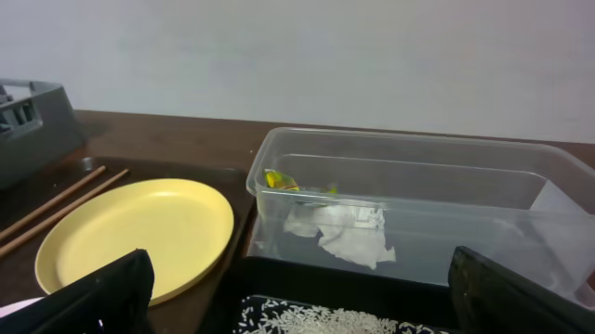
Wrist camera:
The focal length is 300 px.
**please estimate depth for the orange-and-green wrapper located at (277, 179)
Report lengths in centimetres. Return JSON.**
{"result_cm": 27.9}

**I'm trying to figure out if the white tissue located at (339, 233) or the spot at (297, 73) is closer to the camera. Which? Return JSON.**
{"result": "white tissue located at (339, 233)"}

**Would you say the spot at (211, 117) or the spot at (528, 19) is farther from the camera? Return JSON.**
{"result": "spot at (211, 117)"}

